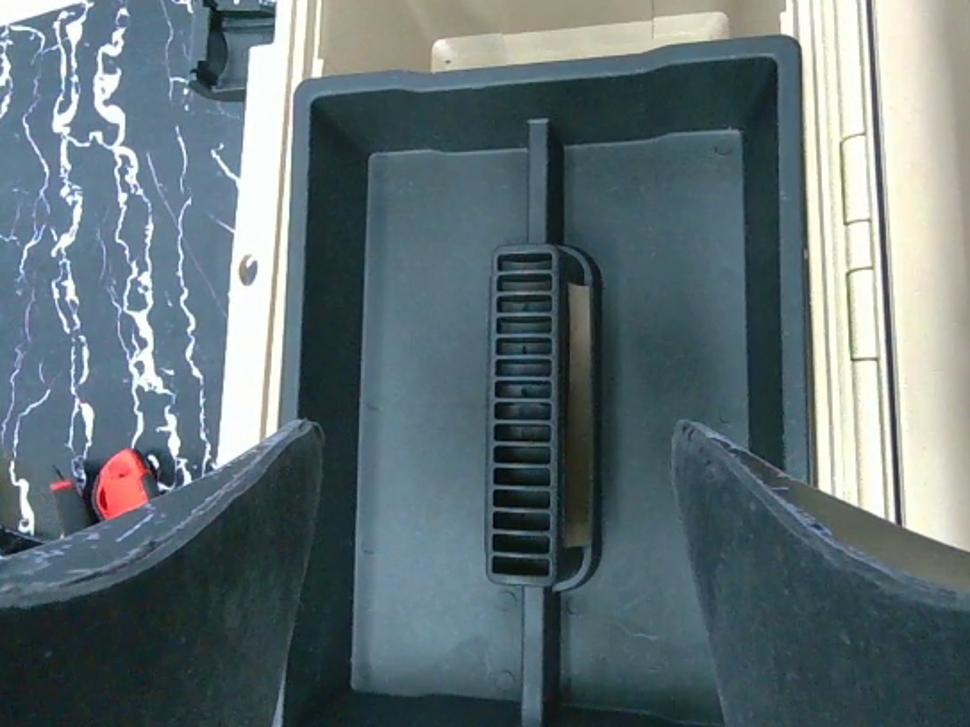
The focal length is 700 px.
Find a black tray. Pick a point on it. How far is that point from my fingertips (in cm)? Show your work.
Where the fingertips would meet: at (499, 445), depth ≈ 14.9 cm
Black tray: at (676, 163), depth ≈ 30.6 cm
Forward = object depth − fingertip depth = 30.6 − 14.9 = 15.7 cm
Right of the fingertips ≈ 7.6 cm
Down from the fingertips ≈ -10.3 cm
Distance = √(forward² + right² + down²) = √(15.7² + 7.6² + (-10.3)²) = 20.3 cm
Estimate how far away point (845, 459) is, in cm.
23.6
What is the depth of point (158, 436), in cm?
48.8
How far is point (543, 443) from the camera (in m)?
0.253
